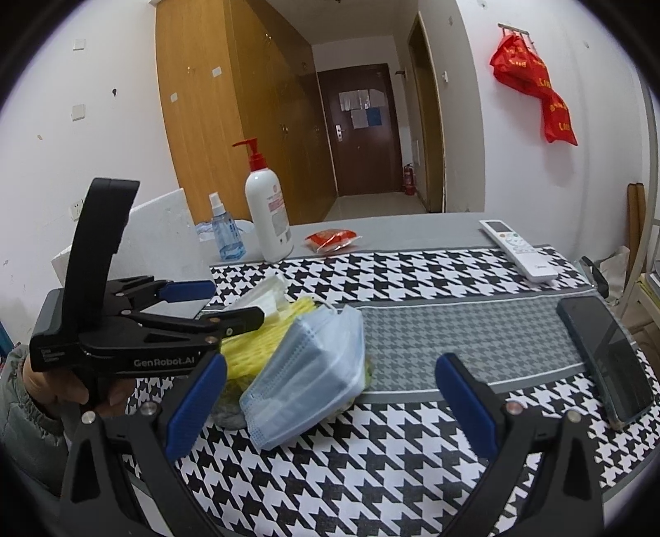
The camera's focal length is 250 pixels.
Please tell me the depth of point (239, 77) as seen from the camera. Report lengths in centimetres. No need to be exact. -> Roughly 107 centimetres.
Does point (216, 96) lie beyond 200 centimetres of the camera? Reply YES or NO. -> NO
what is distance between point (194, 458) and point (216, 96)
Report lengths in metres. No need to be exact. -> Around 1.63 metres.
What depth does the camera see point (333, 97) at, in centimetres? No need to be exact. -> Its depth is about 297 centimetres.
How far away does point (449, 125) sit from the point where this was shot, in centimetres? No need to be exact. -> 137 centimetres from the camera.
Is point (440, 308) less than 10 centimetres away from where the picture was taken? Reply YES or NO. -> NO
